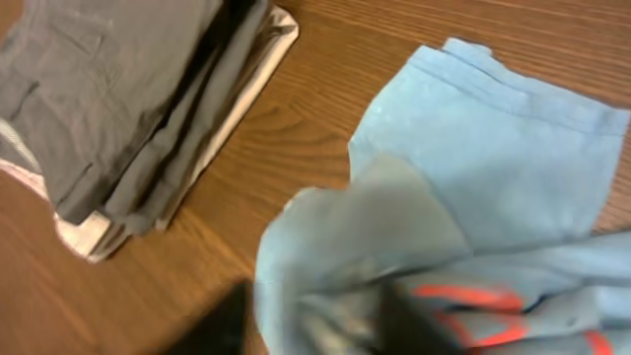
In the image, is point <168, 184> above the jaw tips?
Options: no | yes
yes
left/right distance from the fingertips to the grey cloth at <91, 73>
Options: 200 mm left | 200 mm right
200 mm left
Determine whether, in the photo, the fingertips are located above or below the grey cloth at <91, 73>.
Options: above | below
below
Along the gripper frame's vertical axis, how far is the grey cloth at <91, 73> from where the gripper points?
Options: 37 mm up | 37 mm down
37 mm up
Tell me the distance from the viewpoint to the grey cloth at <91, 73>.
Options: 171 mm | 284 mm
284 mm
